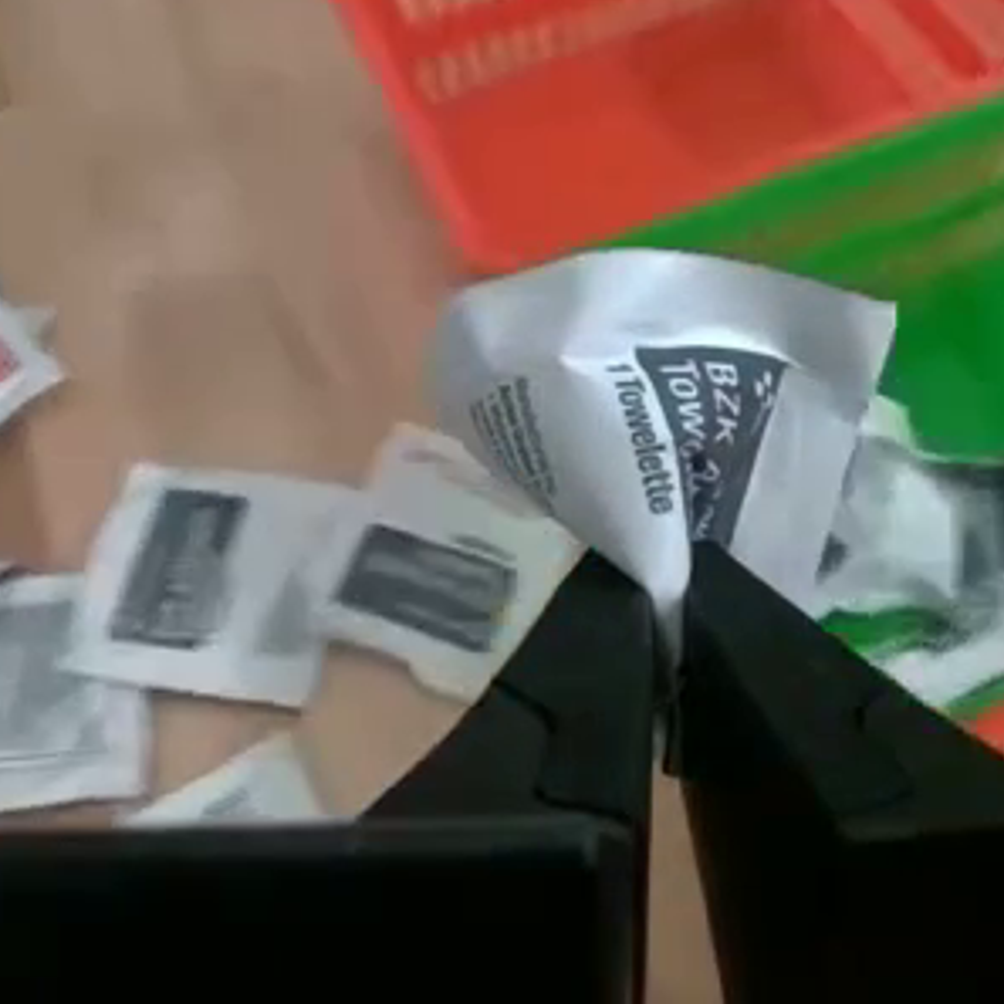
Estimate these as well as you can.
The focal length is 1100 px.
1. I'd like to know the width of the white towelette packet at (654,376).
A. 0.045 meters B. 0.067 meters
A
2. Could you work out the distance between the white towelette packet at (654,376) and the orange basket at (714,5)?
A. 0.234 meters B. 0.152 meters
A
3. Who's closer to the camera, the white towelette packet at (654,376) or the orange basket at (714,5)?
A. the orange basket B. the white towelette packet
B
